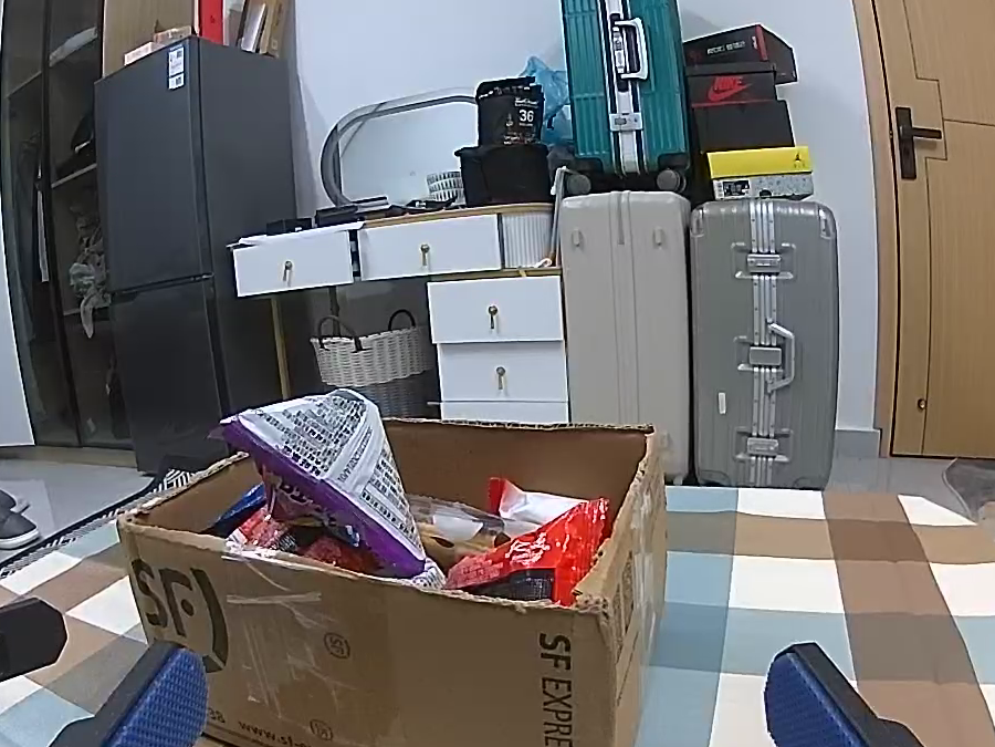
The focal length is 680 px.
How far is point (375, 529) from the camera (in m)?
0.249
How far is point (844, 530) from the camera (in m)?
0.427
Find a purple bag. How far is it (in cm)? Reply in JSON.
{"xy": [344, 471], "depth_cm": 24.4}
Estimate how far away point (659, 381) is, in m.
1.705
